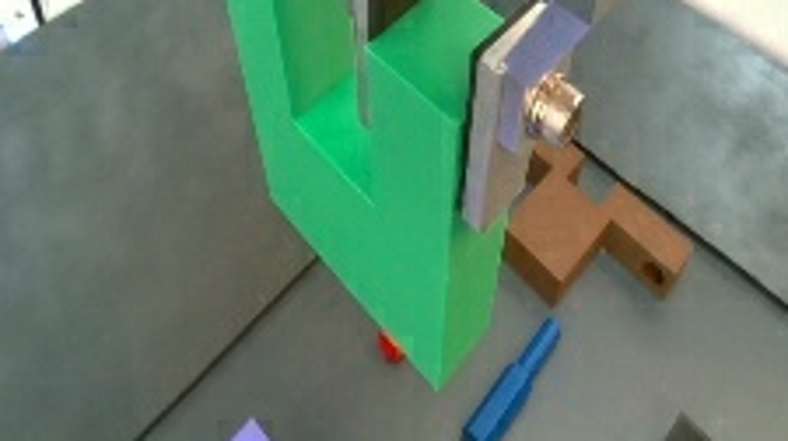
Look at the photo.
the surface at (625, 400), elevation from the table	0.0 centimetres
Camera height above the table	38.0 centimetres
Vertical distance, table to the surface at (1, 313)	8.6 centimetres
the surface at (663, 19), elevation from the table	10.1 centimetres
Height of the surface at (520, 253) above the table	1.8 centimetres
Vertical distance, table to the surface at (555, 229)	2.7 centimetres
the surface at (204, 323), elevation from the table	2.2 centimetres
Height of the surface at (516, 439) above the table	0.0 centimetres
